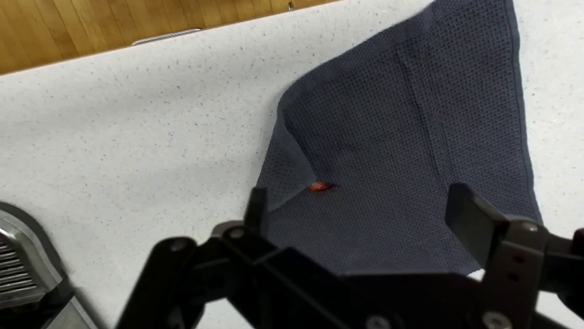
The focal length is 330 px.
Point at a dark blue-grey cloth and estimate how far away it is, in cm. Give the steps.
Position in the image: (392, 136)
Endpoints: (264, 160), (525, 127)
Span in pixels = √((525 - 264)² + (160 - 127)²) = 263 px
Physical span ≈ 28.3 cm
Depth = focal length · physical span / span in pixels = 330 · 28.3 / 263 = 35.5 cm
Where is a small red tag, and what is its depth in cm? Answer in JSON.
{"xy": [320, 186], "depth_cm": 39.3}
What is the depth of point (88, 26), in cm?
113.4
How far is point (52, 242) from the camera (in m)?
0.44
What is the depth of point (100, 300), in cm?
49.3
